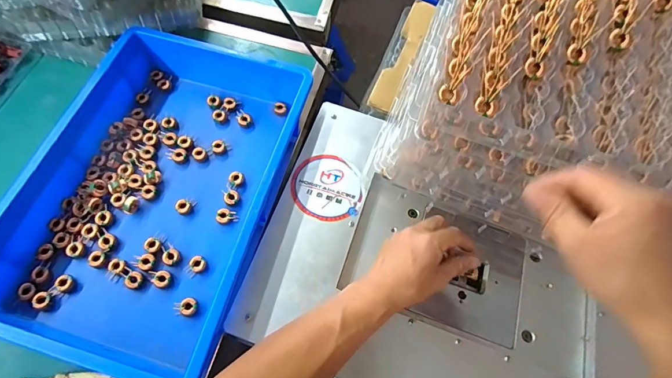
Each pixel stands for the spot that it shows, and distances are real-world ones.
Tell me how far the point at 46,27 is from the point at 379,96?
54.3cm

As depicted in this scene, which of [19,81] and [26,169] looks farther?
[19,81]

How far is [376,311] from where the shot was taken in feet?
1.250

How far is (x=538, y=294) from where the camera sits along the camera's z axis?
1.605 feet

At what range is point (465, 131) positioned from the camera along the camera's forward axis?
0.392 metres

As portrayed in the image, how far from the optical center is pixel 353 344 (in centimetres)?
37.1

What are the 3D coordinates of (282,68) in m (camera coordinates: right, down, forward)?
(-0.079, -0.173, 0.531)

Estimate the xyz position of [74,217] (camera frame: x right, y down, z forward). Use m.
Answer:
(-0.341, 0.038, 0.451)

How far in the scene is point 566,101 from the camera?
411 millimetres

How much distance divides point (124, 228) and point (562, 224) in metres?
0.484

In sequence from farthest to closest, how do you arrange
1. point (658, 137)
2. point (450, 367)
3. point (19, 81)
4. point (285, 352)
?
point (19, 81) > point (450, 367) > point (658, 137) > point (285, 352)

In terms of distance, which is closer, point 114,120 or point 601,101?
point 601,101

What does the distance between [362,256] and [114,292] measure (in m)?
0.312

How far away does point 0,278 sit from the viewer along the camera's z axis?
390 mm

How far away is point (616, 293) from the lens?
27.0cm

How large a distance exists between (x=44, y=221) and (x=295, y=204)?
31.9 centimetres

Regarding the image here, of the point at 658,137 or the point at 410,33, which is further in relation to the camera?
the point at 410,33

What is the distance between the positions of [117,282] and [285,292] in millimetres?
212

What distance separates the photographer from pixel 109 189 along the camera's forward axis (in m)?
0.471

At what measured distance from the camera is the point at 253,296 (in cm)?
41.9

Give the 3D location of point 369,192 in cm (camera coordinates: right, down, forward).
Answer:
(4.4, 0.5, 50.7)

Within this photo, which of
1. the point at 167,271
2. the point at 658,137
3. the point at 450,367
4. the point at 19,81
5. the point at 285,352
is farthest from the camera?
the point at 19,81

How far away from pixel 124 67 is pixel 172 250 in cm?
28.2
